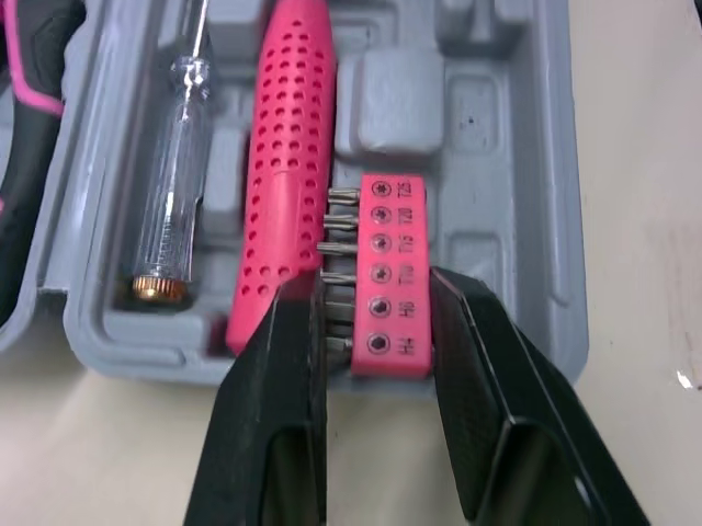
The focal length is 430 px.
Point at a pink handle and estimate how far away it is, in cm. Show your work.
Location: (293, 106)
Opposite edges: (247, 173), (328, 183)
Size in the image = sqrt((328 - 247)**2 + (183 - 173)**2) = 82 px
Actual size ~ 2.1 cm
Distance from the camera = focal length * actual size / size in the image = 430 * 2.1 / 82 = 11.0 cm
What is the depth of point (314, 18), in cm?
11.6
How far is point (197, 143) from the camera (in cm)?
12.0
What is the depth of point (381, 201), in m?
0.106
